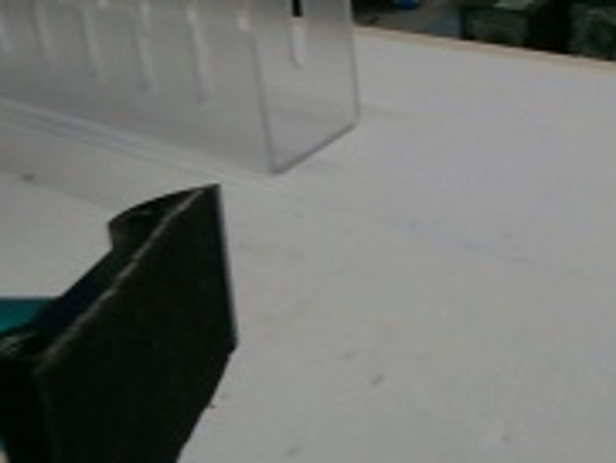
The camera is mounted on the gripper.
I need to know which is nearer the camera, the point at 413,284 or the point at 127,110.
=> The point at 413,284
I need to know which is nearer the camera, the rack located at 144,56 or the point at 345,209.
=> The point at 345,209
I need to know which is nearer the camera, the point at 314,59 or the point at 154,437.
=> The point at 154,437
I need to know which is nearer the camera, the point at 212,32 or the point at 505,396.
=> The point at 505,396
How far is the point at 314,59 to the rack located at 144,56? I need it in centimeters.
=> 7.9 cm
